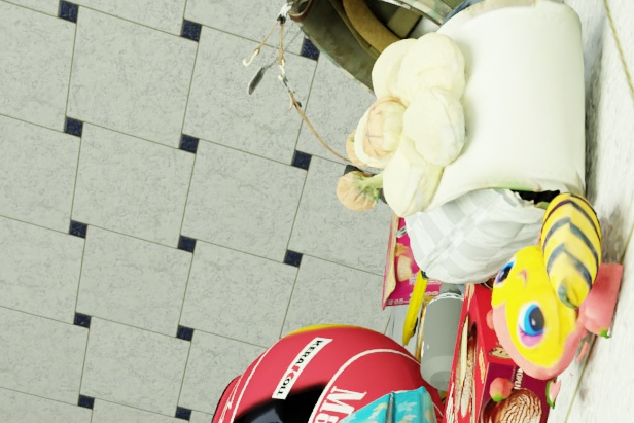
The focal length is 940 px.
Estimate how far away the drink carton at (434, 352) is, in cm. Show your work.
Endpoints: (456, 295), (440, 396)
Actual span ~ 10.4 cm
Span in the image = sqrt((456 - 440)**2 + (396 - 295)**2) = 102 px
Depth = focal length * actual span / span in the image = 940 * 10.4 / 102 = 95.8 cm
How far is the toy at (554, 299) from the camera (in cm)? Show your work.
Endpoints: (599, 221), (503, 349)
Actual span ~ 6.9 cm
Span in the image = sqrt((599 - 503)**2 + (349 - 221)**2) = 160 px
Depth = focal length * actual span / span in the image = 940 * 6.9 / 160 = 40.5 cm
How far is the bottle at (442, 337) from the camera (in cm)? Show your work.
Endpoints: (452, 292), (435, 389)
Actual span ~ 8.7 cm
Span in the image = sqrt((452 - 435)**2 + (389 - 292)**2) = 98 px
Depth = focal length * actual span / span in the image = 940 * 8.7 / 98 = 83.4 cm
